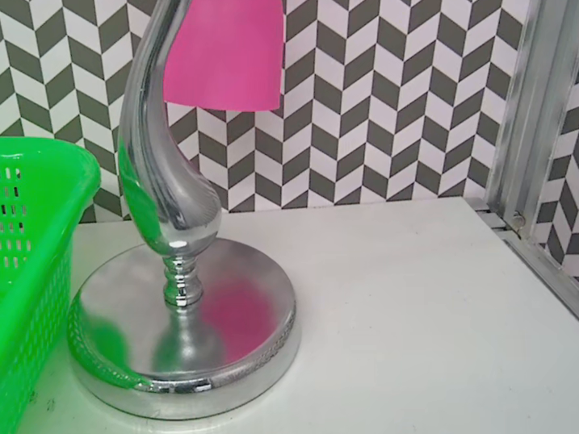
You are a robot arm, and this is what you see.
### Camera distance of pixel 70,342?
12.2 inches or so.

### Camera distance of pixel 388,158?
20.7 inches or so.

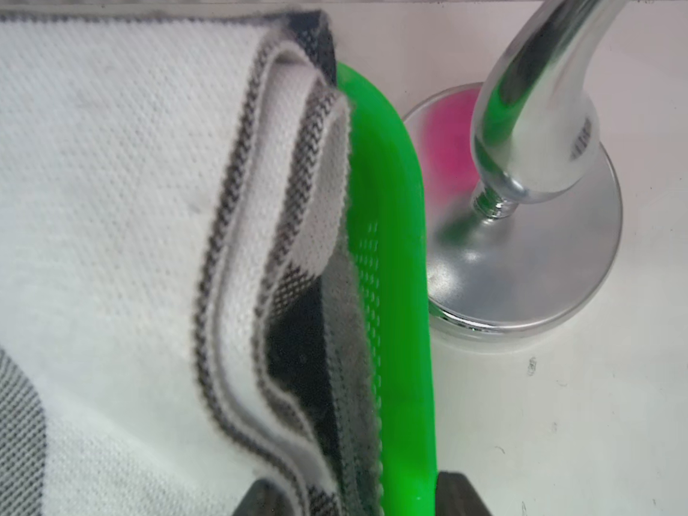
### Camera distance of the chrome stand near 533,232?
9.8 inches or so.

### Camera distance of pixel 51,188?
3.1 inches or so.

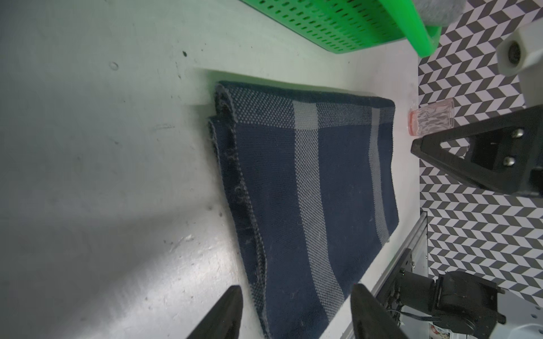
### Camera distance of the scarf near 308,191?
7.2 inches or so.

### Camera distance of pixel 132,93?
4.1 inches or so.

